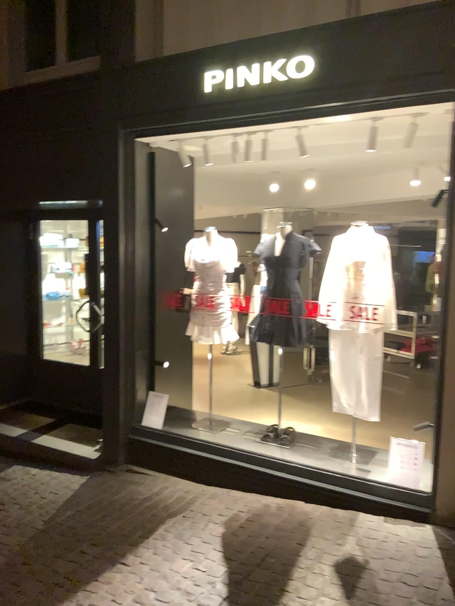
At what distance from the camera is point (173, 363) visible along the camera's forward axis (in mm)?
4982

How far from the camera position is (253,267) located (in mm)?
4194

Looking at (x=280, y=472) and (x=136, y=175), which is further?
(x=136, y=175)

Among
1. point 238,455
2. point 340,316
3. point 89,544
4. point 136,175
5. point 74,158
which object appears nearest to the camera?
point 89,544

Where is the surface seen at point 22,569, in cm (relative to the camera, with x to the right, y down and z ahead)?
(-117, 152, 303)

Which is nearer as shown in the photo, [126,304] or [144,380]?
[126,304]

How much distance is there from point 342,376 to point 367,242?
3.30 ft

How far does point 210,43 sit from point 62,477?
368cm

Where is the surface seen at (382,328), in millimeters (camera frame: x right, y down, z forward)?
(1132, 190, 3886)

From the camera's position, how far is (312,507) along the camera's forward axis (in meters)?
3.59

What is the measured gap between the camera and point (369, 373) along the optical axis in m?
3.90

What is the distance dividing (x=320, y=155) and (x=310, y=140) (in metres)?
0.33

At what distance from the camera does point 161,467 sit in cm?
440

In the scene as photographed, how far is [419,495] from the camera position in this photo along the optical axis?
3.37 m

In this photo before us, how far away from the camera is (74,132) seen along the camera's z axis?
4627 millimetres

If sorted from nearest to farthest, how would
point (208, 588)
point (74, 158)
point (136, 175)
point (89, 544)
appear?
point (208, 588)
point (89, 544)
point (136, 175)
point (74, 158)

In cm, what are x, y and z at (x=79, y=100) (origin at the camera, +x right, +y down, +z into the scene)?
(-128, -175, 454)

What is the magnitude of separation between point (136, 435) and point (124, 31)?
3317mm

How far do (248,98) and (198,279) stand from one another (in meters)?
1.46

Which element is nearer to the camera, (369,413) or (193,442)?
(369,413)

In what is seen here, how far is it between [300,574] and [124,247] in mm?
2759

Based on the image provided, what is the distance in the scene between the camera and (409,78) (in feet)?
10.4

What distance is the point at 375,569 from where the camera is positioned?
9.29 feet
